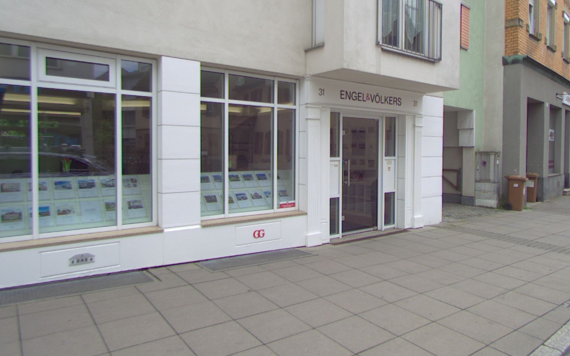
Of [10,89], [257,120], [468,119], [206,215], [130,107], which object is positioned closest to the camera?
[10,89]

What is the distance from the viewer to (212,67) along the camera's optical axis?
5473mm

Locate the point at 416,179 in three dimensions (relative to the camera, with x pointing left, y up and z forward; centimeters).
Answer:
(-265, -2, 786)

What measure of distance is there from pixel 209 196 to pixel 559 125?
570 inches

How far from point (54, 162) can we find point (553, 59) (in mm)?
15958

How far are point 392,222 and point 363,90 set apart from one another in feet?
9.09

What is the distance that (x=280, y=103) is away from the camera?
615 cm

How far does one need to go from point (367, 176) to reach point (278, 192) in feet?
12.5

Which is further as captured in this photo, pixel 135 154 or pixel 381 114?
pixel 381 114

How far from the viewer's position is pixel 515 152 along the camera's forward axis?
10.9 meters

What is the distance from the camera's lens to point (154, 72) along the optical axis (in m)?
4.90

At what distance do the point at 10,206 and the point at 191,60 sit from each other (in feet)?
8.56

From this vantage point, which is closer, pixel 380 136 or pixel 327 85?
pixel 327 85

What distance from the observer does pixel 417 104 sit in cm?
777

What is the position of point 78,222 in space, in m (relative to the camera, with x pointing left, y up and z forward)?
(2.44, -0.51, 4.84)

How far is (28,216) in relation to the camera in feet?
14.9

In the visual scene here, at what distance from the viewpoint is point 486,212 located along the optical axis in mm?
9788

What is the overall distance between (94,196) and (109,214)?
1.04ft

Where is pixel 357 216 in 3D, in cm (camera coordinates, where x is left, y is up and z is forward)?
(-170, -88, 928)

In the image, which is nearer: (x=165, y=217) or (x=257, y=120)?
(x=165, y=217)

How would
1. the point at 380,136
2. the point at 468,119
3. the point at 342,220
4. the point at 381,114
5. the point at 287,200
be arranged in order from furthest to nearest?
the point at 468,119, the point at 380,136, the point at 342,220, the point at 381,114, the point at 287,200

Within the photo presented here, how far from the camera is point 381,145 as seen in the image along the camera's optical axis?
299 inches

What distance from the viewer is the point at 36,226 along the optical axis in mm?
4405
